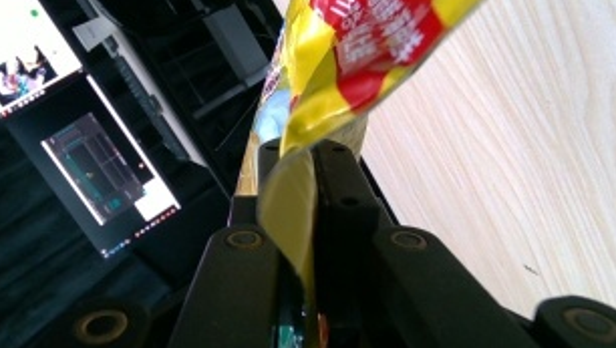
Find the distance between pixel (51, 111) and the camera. 158 cm
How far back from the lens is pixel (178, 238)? 181 cm
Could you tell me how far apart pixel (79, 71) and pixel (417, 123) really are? 152 cm
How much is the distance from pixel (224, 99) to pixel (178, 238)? 62 cm
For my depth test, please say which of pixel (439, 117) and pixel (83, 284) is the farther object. pixel (83, 284)
